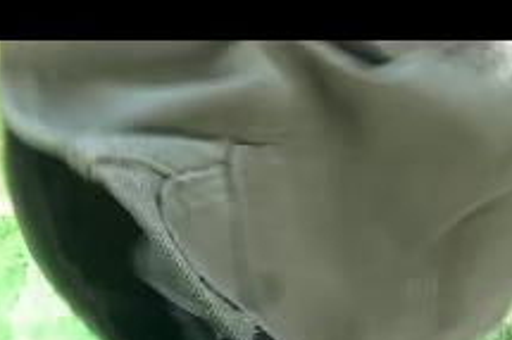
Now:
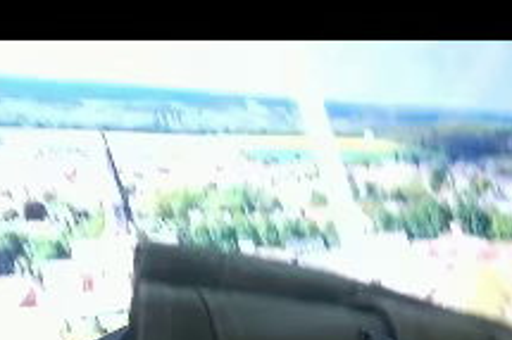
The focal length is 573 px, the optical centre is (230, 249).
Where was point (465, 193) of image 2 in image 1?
out of view
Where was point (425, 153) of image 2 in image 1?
out of view
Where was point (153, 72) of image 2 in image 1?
out of view
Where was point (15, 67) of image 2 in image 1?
out of view
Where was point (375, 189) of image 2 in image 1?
out of view
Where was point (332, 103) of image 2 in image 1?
out of view
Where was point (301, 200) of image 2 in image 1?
out of view
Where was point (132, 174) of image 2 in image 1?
out of view
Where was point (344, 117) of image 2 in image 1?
out of view
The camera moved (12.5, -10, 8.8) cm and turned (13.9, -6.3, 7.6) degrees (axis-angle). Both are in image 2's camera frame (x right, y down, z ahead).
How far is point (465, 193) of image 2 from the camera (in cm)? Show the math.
In image 1: out of view, so can't triangulate
Depth ≈ 50.3 cm
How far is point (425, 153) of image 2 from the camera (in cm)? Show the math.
In image 1: out of view, so can't triangulate
Depth ≈ 49.9 cm
